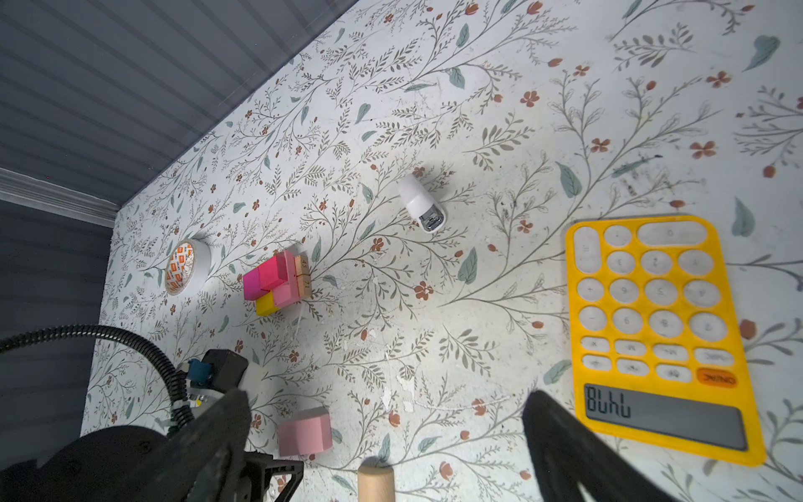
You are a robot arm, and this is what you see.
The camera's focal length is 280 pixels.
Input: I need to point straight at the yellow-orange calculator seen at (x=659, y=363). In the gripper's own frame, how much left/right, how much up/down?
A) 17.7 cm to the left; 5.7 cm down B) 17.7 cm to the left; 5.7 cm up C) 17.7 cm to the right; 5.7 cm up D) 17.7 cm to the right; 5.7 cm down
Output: D
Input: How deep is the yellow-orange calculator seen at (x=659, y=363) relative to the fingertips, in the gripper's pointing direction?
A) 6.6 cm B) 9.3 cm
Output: A
